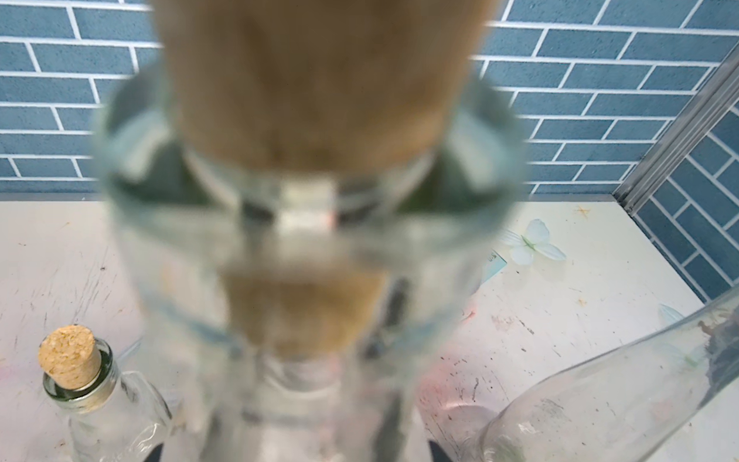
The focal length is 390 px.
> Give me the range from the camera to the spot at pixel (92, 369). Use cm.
16.0 cm.
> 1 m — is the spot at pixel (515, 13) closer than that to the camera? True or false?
True.
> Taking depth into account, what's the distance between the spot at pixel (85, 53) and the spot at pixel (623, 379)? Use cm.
58.8 cm.
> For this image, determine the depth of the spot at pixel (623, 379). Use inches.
10.4 in.
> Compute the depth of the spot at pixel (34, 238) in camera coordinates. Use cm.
46.0 cm.
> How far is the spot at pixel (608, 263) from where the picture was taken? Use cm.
67.7 cm.
